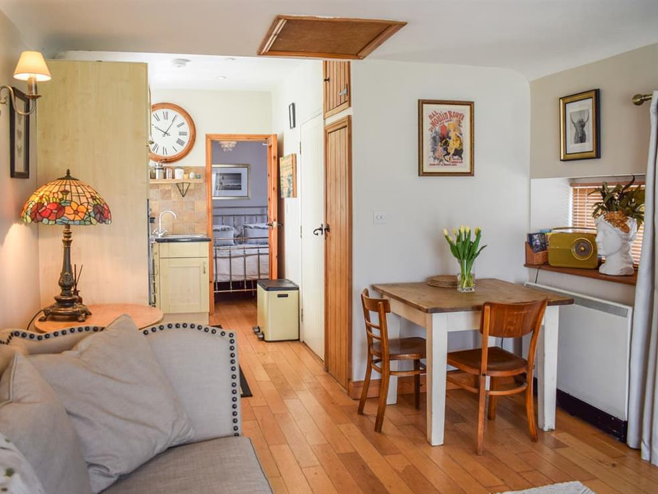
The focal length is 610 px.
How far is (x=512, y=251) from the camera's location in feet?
14.7

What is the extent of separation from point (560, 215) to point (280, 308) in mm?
2700

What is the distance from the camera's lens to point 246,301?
808cm

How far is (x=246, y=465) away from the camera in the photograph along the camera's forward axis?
2020mm

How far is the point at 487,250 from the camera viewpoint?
4.43 m

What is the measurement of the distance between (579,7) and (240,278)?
5591 mm

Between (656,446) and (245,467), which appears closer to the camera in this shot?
(245,467)

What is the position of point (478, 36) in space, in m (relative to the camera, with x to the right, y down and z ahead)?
(0.86, -1.21, 3.50)

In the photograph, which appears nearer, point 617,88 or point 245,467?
point 245,467

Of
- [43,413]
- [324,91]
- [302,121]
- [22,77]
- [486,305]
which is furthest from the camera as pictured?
[302,121]

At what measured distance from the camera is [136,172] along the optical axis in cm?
359

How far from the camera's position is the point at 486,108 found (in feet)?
14.4

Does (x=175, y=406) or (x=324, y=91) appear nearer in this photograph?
(x=175, y=406)

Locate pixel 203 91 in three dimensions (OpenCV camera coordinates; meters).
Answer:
(-1.48, -1.82, 7.19)

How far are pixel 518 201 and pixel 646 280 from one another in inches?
53.1

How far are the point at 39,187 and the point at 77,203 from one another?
67 centimetres

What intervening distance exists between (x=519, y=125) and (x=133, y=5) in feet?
9.15

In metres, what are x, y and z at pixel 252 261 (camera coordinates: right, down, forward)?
(-0.97, 0.18, 7.77)

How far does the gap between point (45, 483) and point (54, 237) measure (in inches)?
91.6

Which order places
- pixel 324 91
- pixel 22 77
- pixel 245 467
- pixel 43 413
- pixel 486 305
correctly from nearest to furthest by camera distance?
1. pixel 43 413
2. pixel 245 467
3. pixel 22 77
4. pixel 486 305
5. pixel 324 91

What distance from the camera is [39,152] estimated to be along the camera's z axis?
3.47 meters

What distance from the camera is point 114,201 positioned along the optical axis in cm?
358

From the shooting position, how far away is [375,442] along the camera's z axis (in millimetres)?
3480
